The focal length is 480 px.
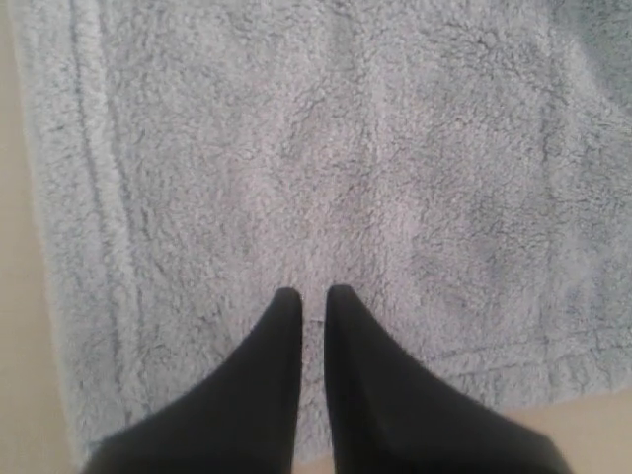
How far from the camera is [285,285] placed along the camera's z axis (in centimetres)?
15.2

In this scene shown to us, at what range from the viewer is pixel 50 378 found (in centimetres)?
14.2

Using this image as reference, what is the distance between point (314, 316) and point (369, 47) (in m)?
0.085

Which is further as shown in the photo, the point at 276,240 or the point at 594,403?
the point at 594,403

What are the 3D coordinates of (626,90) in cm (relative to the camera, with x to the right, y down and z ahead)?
(10.8, -4.3, 17.0)

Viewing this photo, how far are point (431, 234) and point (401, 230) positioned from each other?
0.035ft

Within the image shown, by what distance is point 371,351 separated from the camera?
8.4 centimetres

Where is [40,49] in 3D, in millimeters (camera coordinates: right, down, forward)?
(-75, -45, 134)

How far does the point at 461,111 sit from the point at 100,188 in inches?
4.46

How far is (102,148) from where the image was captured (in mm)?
139

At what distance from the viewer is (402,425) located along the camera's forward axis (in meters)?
0.060

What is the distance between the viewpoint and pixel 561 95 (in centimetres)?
16.5

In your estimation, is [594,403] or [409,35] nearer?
[409,35]

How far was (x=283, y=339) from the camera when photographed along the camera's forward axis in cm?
8.9

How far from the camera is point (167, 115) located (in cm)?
14.1

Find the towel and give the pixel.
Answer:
(346,148)

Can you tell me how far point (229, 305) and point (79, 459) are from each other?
0.062 metres
